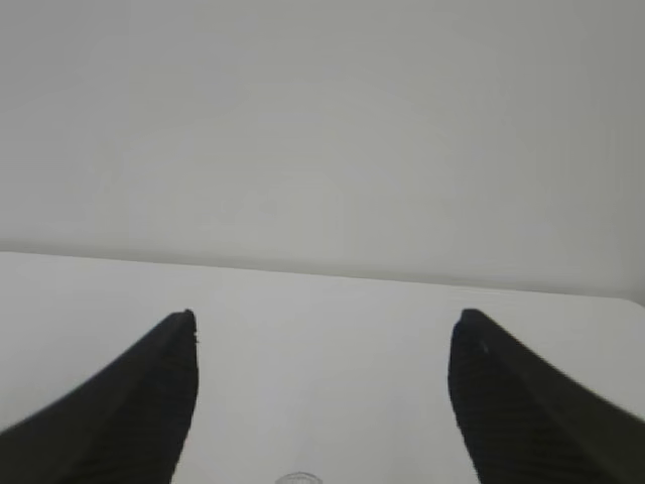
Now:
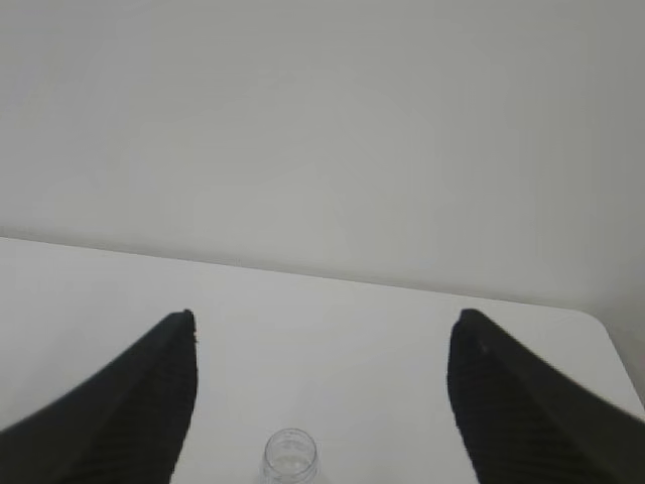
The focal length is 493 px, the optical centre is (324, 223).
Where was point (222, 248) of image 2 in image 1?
[218, 251]
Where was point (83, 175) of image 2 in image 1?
[60, 179]
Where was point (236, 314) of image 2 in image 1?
[236, 323]
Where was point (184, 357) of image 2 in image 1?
on the gripper
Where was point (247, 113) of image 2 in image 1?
[235, 96]
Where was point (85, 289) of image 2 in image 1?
[68, 305]
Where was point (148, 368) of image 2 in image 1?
on the gripper
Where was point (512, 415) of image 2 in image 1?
on the gripper
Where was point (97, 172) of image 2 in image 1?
[75, 175]
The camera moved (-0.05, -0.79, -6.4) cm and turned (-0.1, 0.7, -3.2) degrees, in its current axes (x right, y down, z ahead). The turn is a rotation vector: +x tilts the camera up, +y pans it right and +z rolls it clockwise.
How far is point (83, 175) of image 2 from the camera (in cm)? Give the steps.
Match in image 1: (60, 179)
Lens distortion: small
Corrected for the turn = (60, 179) rotated by (0.1, -0.7, 3.2) degrees = (55, 163)
Parallax in x = 55 - 83 = -28 px
Pixels from centre = 55 - 324 = -269 px
Depth = (focal length * move right - pixels from centre * move ahead) / parallax = (493 * (-0.05) - (-269) * (-6.4)) / (-28) = (-24.65 - 1721.6) / (-28) = -1746.25 / (-28) = 62.4 cm
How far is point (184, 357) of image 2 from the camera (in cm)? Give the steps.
Match in image 1: it moves with the camera, so can't triangulate
Estimated depth: about 10.8 cm
